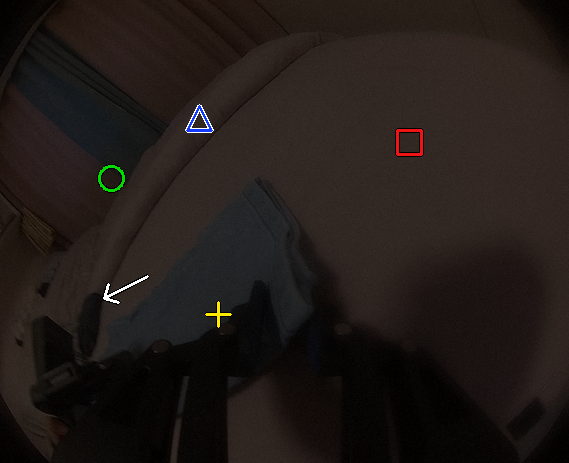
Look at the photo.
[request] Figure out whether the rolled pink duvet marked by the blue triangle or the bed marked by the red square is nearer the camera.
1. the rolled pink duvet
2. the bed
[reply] 2
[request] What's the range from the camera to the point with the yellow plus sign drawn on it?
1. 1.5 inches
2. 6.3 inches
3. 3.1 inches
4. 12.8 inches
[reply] 2
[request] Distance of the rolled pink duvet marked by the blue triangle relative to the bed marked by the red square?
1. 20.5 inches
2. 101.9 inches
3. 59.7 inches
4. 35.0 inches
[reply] 1
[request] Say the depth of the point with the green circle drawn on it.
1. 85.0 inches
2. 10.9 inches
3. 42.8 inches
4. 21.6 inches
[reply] 3
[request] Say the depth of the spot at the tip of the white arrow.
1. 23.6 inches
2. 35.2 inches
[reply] 1
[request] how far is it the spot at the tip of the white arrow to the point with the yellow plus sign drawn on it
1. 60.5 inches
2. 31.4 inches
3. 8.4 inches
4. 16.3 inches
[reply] 2
